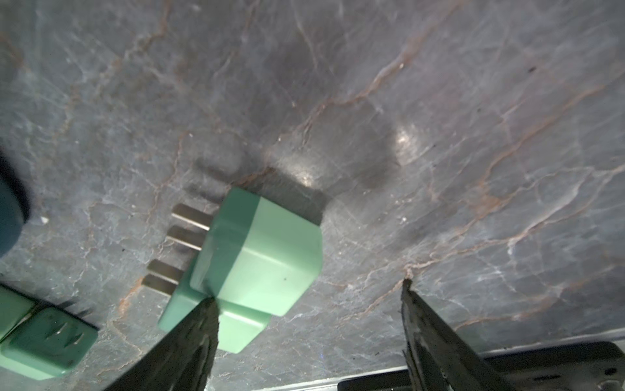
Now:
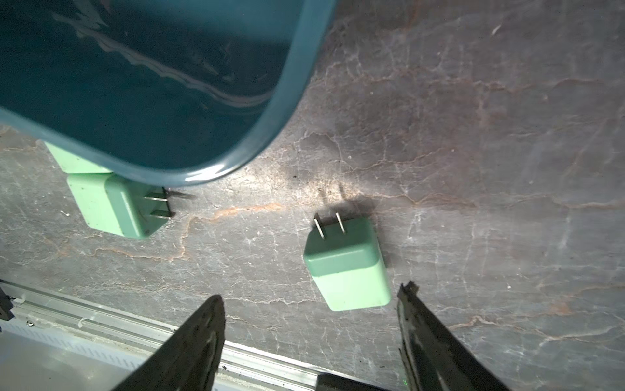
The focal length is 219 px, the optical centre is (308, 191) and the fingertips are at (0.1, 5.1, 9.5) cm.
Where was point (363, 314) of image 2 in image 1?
[307, 321]
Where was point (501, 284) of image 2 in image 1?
[393, 222]
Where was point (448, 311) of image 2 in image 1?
[374, 276]
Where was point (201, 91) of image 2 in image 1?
out of view
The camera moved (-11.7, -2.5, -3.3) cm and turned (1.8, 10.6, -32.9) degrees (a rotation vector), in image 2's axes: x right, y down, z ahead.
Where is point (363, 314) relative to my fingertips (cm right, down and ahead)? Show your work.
Same point in image 1: (307, 321)
Lens distortion: small
With the camera's turn undone = (307, 321) rotated by (-1.8, -10.6, 32.9) degrees = (190, 302)
Parallax in x = 190 - 363 = -173 px
Pixels from centre = 190 - 308 = -118 px
Depth = (focal length * move right - pixels from centre * move ahead) / parallax = (219 * (-11.7) - (-118) * (-3.3)) / (-173) = (-2562.3 - 389.4) / (-173) = -2951.7 / (-173) = 17.1 cm
Right of the camera: about 4.3 cm
Down from the camera: about 8.9 cm
From the fingertips = (right, down, depth) - fingertips = (4.3, 8.9, 17.1) - (0.1, 5.1, 9.5) = (4.2, 3.8, 7.6) cm
Between the fingers? no
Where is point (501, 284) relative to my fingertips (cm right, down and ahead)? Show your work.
Same point in image 1: (393, 222)
Lens distortion: small
With the camera's turn undone = (393, 222) rotated by (-1.8, -10.6, 32.9) degrees = (321, 256)
Parallax in x = 321 - 501 = -180 px
Pixels from centre = 321 - 308 = 13 px
Depth = (focal length * move right - pixels from centre * move ahead) / parallax = (219 * (-11.7) - 13 * (-3.3)) / (-180) = (-2562.3 - (-42.9)) / (-180) = -2519.4 / (-180) = 14.0 cm
Right of the camera: about 12.4 cm
Down from the camera: about 5.6 cm
From the fingertips = (right, down, depth) - fingertips = (12.4, 5.6, 14.0) - (0.1, 5.1, 9.5) = (12.3, 0.5, 4.5) cm
Between the fingers? no
